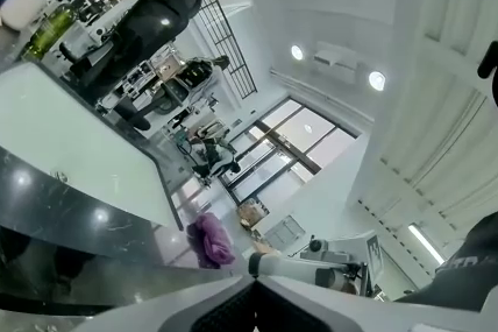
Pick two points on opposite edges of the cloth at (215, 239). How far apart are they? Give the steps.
Actual size ≈ 13.9 cm
Edge pixels: (206, 213), (224, 264)
Size in pixels = sqrt((224 - 206)^2 + (264 - 213)^2) = 54 px
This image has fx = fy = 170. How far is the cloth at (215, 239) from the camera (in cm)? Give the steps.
Distance from the camera = focal length * actual size / size in pixels = 170 * 13.9 / 54 = 43.8 cm
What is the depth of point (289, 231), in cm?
422.2
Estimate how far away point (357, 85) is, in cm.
416.5
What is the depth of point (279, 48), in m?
5.286
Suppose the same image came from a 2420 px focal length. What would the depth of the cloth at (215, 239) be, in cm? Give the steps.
Distance from the camera = focal length * actual size / size in pixels = 2420 * 13.9 / 54 = 622.9 cm
